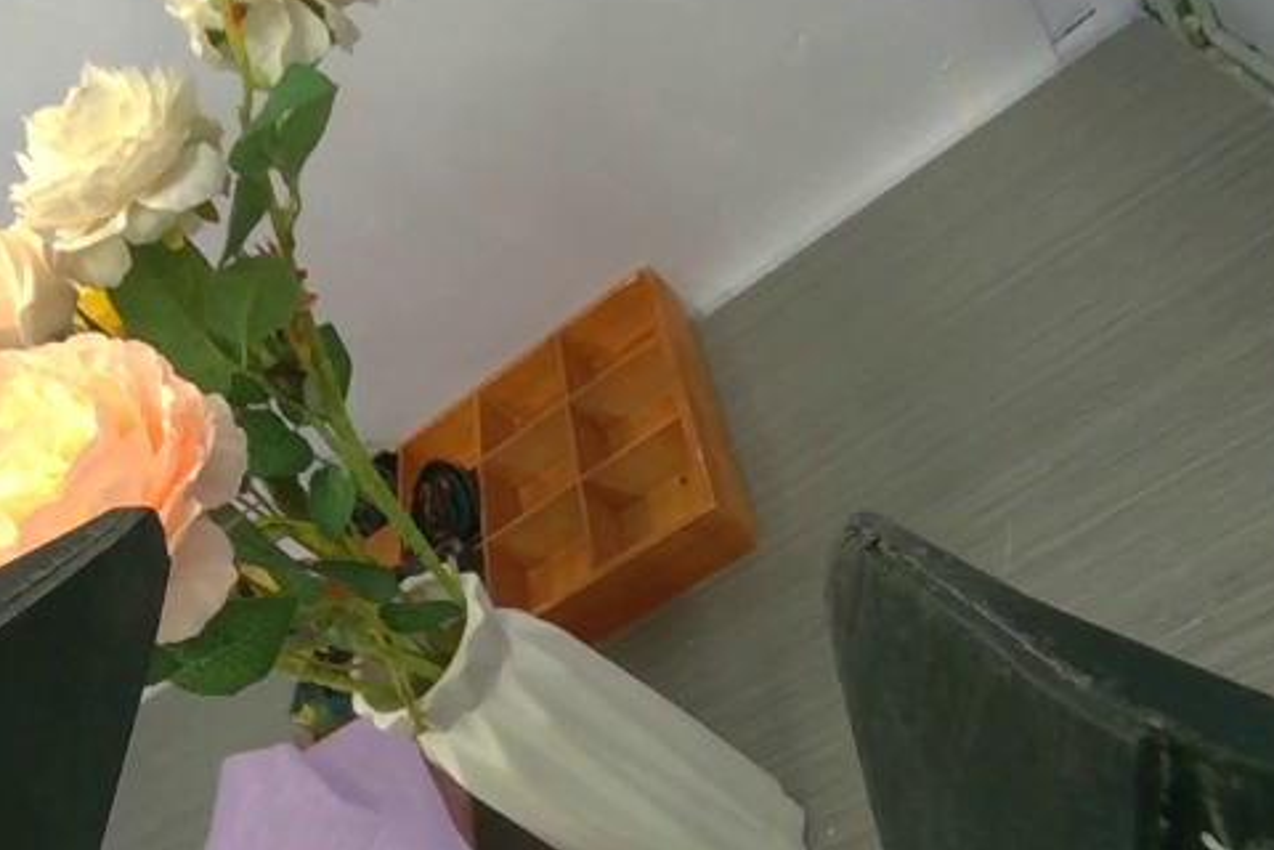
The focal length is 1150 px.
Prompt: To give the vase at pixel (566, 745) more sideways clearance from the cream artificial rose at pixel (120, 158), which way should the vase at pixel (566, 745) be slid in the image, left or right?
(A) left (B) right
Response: (B) right

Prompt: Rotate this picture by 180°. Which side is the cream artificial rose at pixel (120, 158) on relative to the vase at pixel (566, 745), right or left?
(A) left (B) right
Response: (B) right

